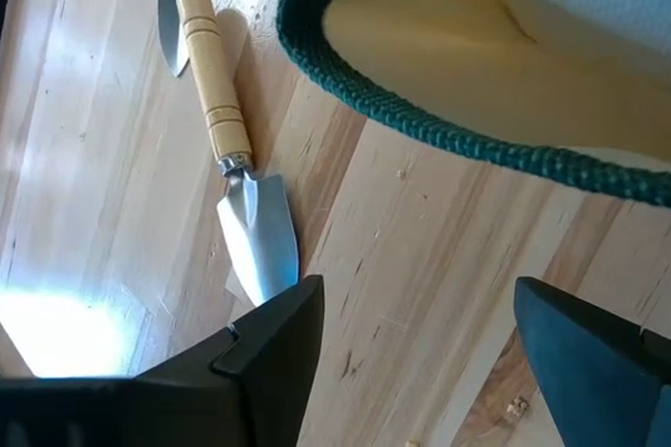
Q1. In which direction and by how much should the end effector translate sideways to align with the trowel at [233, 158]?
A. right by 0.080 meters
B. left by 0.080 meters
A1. B

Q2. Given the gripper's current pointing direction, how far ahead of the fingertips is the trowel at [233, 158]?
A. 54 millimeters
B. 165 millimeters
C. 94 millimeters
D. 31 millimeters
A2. C

